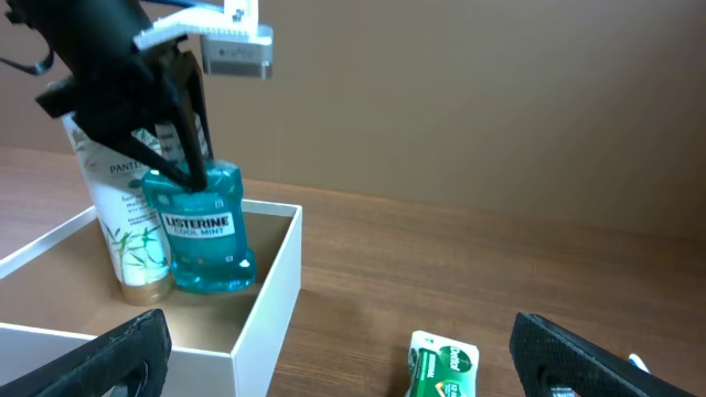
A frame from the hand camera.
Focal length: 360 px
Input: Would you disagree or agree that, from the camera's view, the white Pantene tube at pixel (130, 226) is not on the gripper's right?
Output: agree
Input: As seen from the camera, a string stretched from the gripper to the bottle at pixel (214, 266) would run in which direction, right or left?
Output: left
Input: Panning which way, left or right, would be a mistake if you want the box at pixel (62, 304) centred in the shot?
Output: right
